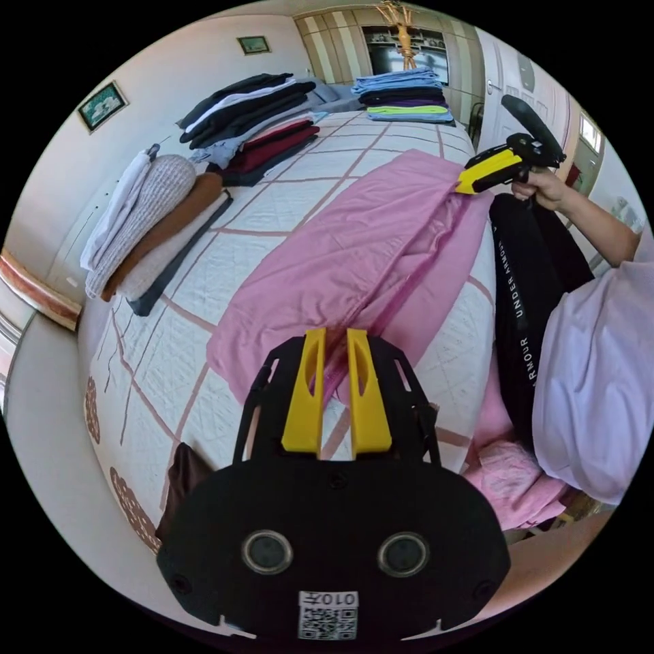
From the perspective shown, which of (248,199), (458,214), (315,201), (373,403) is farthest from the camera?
(248,199)

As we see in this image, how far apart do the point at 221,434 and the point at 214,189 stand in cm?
55.2

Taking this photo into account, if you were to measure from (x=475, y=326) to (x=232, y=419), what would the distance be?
344 millimetres

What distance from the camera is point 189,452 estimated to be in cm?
20.0

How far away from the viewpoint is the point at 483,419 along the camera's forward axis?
0.350m

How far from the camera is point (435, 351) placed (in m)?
0.202

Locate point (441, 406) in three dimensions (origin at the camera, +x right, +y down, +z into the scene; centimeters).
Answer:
(12.6, 8.2, 18.2)

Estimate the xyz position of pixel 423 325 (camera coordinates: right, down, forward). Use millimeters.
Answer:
(112, -10, 210)

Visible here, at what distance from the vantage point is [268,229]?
1.098 feet

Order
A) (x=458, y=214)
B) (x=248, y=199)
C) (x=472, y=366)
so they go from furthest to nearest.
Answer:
(x=248, y=199) > (x=458, y=214) > (x=472, y=366)

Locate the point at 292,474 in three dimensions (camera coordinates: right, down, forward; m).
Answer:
(-0.011, 0.043, 0.048)

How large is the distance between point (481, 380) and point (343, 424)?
0.180 metres

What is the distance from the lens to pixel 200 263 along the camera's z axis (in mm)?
356

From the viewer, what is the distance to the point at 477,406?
180mm

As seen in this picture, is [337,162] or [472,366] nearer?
[472,366]

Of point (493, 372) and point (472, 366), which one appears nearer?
point (472, 366)

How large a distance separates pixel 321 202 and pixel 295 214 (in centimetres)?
5.8

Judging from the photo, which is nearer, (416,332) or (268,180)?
(416,332)

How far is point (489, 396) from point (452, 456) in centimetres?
30.6

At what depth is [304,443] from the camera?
0.203 ft

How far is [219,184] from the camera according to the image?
1.180 feet

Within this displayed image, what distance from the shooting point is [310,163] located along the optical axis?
0.421 meters

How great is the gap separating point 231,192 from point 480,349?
2.461ft
